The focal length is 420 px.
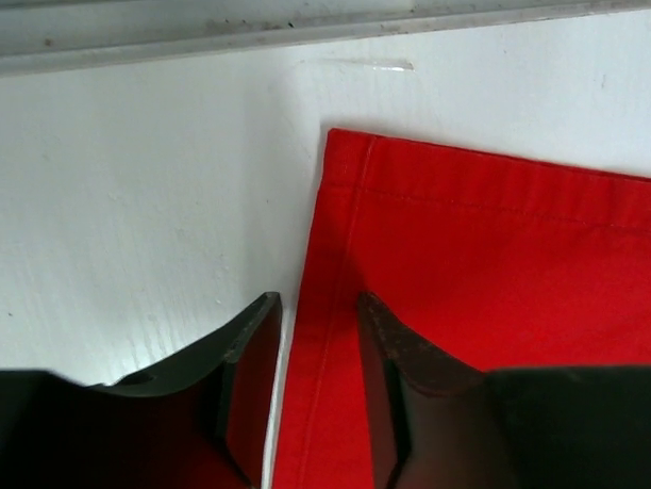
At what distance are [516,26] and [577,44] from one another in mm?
23

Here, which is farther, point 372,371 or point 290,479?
point 290,479

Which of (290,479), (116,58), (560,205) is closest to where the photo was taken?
(116,58)

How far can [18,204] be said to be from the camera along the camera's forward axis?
0.441ft

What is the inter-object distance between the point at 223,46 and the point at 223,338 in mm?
90

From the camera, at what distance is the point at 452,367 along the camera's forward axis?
78mm

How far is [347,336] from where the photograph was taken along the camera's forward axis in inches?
6.25

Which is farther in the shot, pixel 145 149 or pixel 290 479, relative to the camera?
pixel 290 479

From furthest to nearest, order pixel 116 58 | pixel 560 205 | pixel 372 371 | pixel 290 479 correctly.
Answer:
pixel 290 479 > pixel 560 205 > pixel 116 58 > pixel 372 371

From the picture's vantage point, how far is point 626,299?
0.17 meters

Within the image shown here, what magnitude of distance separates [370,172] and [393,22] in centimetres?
4.8

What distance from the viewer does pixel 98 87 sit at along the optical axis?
129 millimetres

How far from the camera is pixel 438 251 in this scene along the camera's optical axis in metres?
0.15

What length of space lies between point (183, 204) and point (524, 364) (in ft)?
0.49

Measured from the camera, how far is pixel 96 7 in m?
0.13

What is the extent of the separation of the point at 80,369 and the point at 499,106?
6.96 inches

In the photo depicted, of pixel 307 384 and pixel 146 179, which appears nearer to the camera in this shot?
pixel 146 179

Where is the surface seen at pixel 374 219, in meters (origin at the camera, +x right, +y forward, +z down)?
(0.017, 0.147, -0.009)

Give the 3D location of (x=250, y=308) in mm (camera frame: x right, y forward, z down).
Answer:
(-22, 123, 19)

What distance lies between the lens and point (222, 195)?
0.461 ft

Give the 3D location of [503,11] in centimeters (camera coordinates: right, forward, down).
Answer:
(6.1, 14.1, -8.0)

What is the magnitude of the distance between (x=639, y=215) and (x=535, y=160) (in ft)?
0.16

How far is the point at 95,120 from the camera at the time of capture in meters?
0.13
